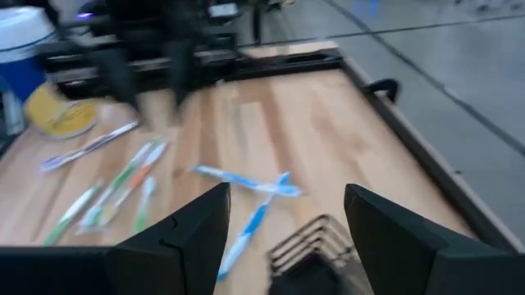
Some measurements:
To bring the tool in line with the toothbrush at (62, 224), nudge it left.
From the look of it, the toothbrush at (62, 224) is 0.373 m from the camera.
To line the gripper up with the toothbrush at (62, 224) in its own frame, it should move 0.294 m to the left and 0.176 m down.
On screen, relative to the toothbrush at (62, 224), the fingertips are higher.
